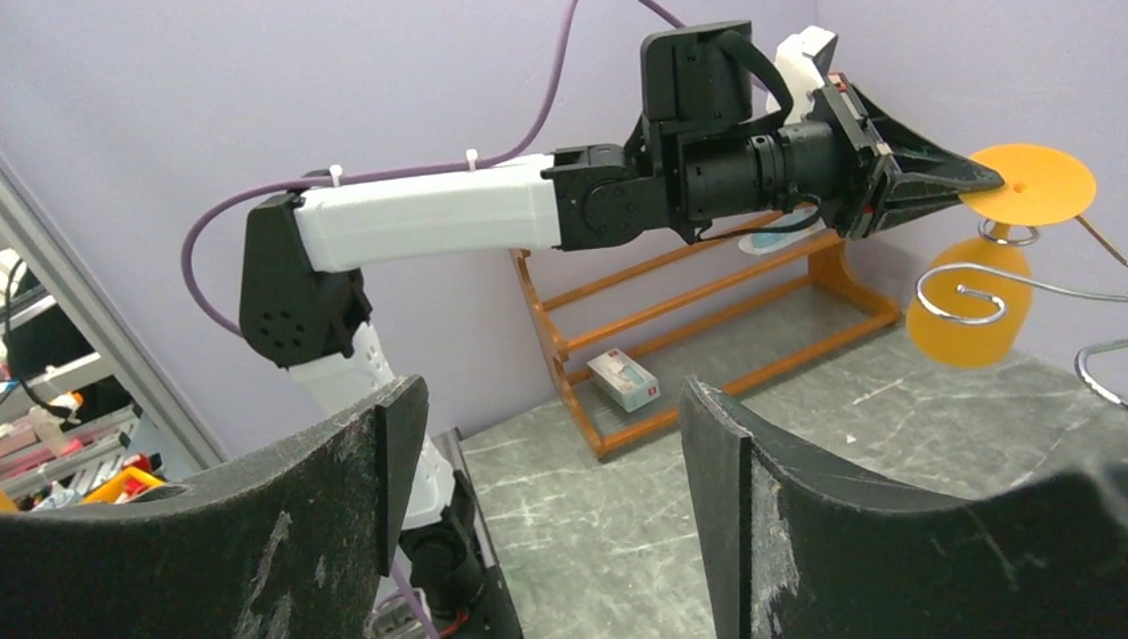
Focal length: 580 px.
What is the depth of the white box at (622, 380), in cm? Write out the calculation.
Actual span ~ 6.2 cm
Edge pixels: (609, 396), (637, 364)
Span in the image = sqrt((637 - 609)**2 + (396 - 364)**2) = 43 px
Depth = focal length * actual span / span in the image = 580 * 6.2 / 43 = 83.6 cm
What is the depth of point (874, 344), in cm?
82.1
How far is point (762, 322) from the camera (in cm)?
92.2
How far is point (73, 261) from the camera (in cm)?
61.8
